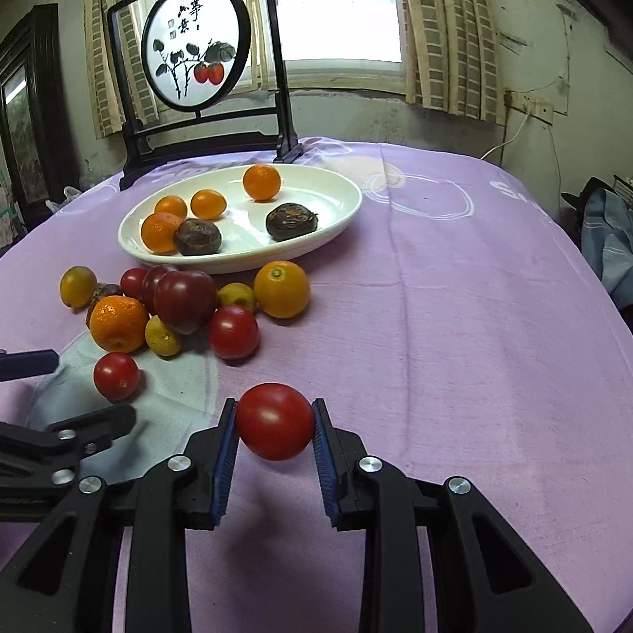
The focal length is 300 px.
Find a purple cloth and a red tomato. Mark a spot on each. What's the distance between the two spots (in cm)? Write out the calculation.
Purple cloth: at (445, 341), depth ≈ 17.3 cm
Red tomato: at (274, 427), depth ≈ 10.1 cm
Difference across the image ≈ 11.3 cm
Depth difference = 17.3 - 10.1 = 7.2 cm
Total distance = sqrt(difference across the image^2 + depth difference^2) = sqrt(11.3^2 + 7.2^2) = 13.4 cm
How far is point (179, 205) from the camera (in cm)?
29.3
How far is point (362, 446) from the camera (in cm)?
8.7
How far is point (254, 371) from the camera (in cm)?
17.6
